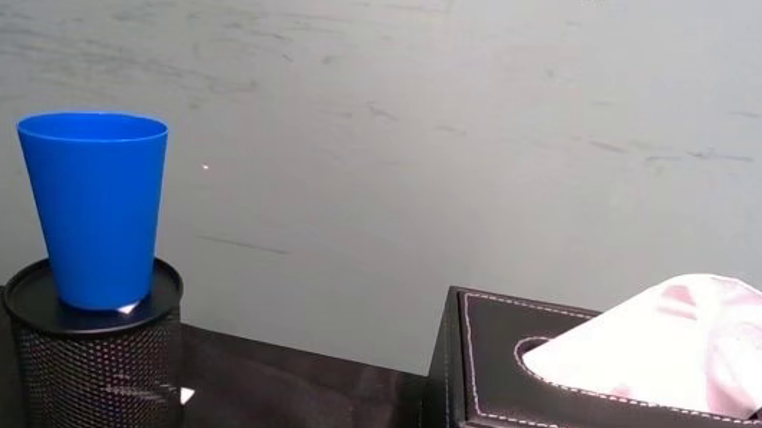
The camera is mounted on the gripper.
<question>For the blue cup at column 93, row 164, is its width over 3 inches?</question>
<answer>no</answer>
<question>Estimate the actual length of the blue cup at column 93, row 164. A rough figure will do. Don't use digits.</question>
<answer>four inches</answer>
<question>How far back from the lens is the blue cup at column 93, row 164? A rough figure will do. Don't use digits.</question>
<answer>nine inches</answer>
